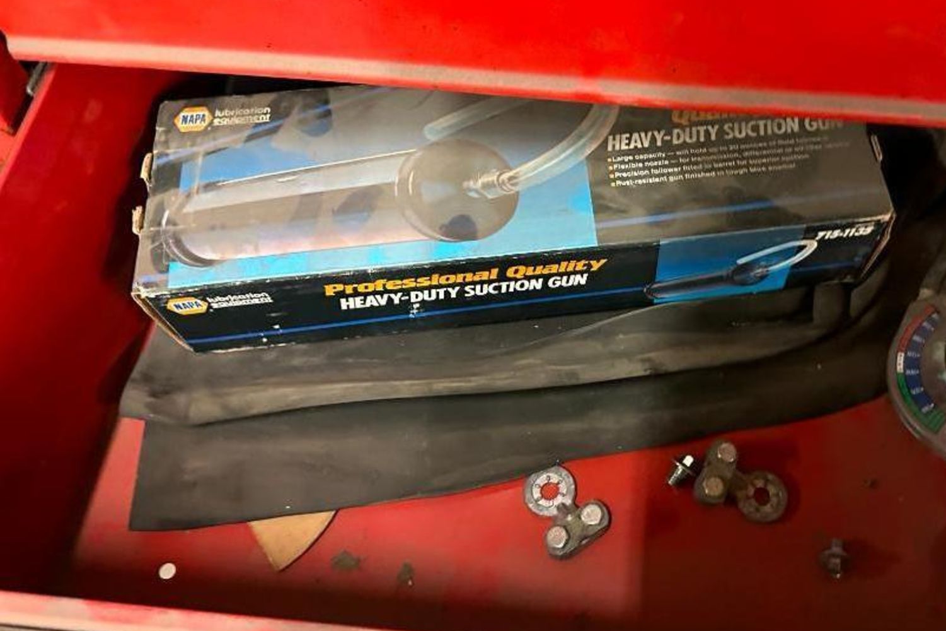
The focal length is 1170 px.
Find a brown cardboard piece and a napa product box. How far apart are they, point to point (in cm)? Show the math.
Brown cardboard piece: pixel (289, 536), depth ≈ 67.5 cm
Napa product box: pixel (484, 213), depth ≈ 63.9 cm
Offset across the image ≈ 21.6 cm
Depth offset = 67.5 - 63.9 = 3.6 cm
Total distance = √(offset across the image² + depth offset²) = √(21.6² + 3.6²) = 21.9 cm
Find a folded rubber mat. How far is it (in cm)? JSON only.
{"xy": [554, 414], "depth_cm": 70.4}
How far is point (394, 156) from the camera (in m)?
0.653
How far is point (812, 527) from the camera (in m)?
0.684
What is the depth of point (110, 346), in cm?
69.9
